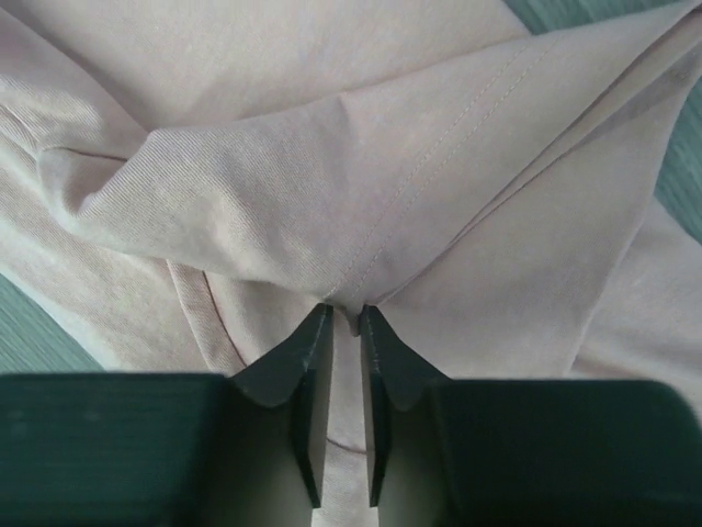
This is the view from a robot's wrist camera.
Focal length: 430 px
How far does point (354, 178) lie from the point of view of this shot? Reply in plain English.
From the lens, point (354, 178) is about 0.14 metres away.
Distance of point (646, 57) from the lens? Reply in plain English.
The distance from the camera to point (646, 57) comes out to 0.12 metres.
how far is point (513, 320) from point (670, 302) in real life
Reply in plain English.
distance from point (670, 302) to point (513, 320) is roughly 0.05 metres
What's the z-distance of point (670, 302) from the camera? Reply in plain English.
The distance from the camera to point (670, 302) is 0.15 metres.
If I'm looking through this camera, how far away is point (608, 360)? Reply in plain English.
The distance from the camera to point (608, 360) is 0.16 metres.
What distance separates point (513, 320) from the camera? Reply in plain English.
From the lens, point (513, 320) is about 0.16 metres away.
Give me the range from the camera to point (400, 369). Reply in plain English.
The camera is separated from point (400, 369) by 0.09 metres.
